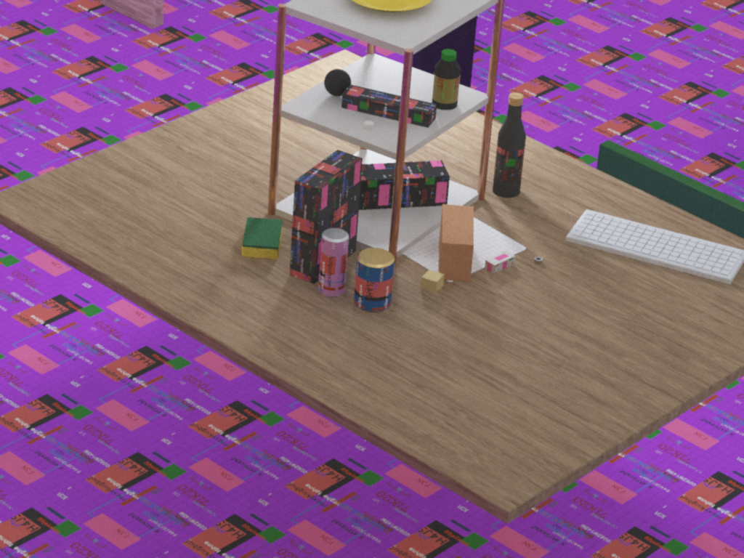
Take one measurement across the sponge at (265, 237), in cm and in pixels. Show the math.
Physical size ≈ 7.6 cm
Edges: (243, 236), (280, 239)
Size in the image = √((280 - 243)² + (239 - 236)²) = 37 px
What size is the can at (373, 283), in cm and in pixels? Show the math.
Physical size ≈ 12.6 cm
Edges: (371, 312), (376, 248)
Size in the image = √((376 - 371)² + (312 - 248)²) = 64 px
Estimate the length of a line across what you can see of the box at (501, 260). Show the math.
Physical size ≈ 6.7 cm
Edges: (485, 268), (514, 255)
Size in the image = √((514 - 485)² + (268 - 255)²) = 32 px
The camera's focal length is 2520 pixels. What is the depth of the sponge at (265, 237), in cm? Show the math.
Distance = focal length · physical size / size in the image = 2520 · 7.6 / 37 = 517.6 cm
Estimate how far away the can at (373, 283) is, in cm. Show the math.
Distance = focal length · physical size / size in the image = 2520 · 12.6 / 64 = 496.1 cm
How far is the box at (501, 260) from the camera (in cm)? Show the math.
Distance = focal length · physical size / size in the image = 2520 · 6.7 / 32 = 527.6 cm
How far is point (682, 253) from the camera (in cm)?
522.1
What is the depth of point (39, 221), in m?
5.196
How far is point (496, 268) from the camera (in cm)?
513.2
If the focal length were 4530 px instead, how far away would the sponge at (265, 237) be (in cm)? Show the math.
Distance = focal length · physical size / size in the image = 4530 · 7.6 / 37 = 930.5 cm
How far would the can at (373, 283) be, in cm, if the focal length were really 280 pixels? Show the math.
Distance = focal length · physical size / size in the image = 280 · 12.6 / 64 = 55.1 cm
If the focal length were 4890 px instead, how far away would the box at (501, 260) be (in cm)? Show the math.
Distance = focal length · physical size / size in the image = 4890 · 6.7 / 32 = 1023.8 cm
